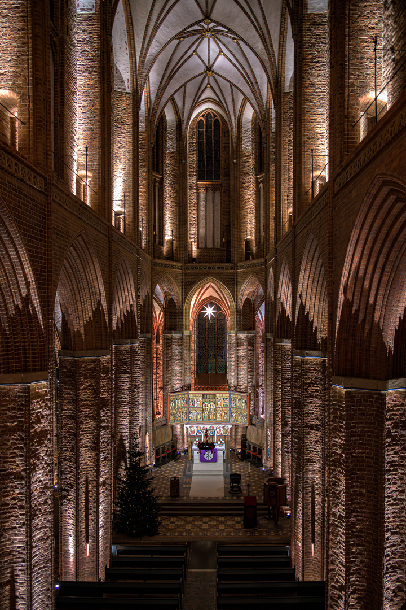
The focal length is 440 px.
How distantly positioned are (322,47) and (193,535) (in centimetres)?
1411

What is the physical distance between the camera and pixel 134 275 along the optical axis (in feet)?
52.9

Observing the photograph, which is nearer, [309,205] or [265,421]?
[309,205]

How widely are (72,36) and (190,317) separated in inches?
566

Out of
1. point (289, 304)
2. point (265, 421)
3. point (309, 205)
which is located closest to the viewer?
point (309, 205)

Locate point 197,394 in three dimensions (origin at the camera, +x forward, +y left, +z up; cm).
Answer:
(1886, 25, -379)

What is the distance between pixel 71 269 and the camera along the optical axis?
10.3 metres

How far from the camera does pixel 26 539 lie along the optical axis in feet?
22.8

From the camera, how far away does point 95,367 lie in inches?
431

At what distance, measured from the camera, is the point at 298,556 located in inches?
433

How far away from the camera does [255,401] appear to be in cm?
2192

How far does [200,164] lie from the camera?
76.4 feet

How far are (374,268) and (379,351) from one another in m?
1.33

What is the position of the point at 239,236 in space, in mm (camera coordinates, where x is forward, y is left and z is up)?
(22359, -1859, 3448)

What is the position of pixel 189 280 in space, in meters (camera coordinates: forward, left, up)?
(22.23, 0.69, 1.23)

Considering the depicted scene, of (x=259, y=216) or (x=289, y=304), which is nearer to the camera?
(x=289, y=304)

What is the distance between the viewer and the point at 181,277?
22.2m

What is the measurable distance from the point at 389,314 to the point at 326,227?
89.2 inches

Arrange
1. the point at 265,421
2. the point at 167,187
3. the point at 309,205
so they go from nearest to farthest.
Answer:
the point at 309,205 < the point at 265,421 < the point at 167,187

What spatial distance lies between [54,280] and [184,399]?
1207 cm

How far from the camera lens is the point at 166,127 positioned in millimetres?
22562

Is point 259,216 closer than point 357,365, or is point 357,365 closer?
point 357,365

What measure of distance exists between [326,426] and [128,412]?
7.72m
